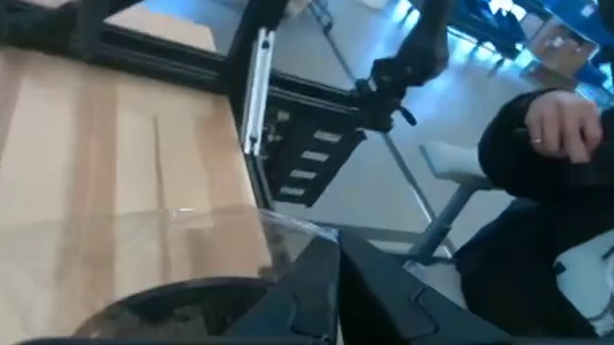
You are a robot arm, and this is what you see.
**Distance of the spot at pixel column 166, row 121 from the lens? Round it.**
About 0.49 metres.

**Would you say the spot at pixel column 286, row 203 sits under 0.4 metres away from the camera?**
No

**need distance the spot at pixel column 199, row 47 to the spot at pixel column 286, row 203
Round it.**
0.30 metres

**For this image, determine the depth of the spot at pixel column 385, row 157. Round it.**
Its depth is about 2.52 metres.

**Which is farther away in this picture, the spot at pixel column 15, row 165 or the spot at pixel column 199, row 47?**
It would be the spot at pixel column 199, row 47.

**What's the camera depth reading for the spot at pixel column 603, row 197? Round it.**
Somewhere near 0.70 metres.

